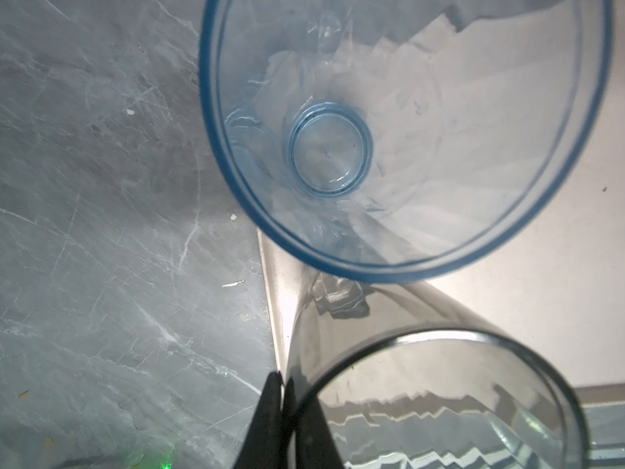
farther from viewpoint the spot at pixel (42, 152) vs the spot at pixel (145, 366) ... the spot at pixel (145, 366)
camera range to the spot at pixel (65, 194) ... 19.3 cm
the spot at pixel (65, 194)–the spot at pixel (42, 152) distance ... 3.4 cm
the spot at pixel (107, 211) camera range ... 19.7 cm
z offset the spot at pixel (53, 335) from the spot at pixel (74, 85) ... 3.2 cm
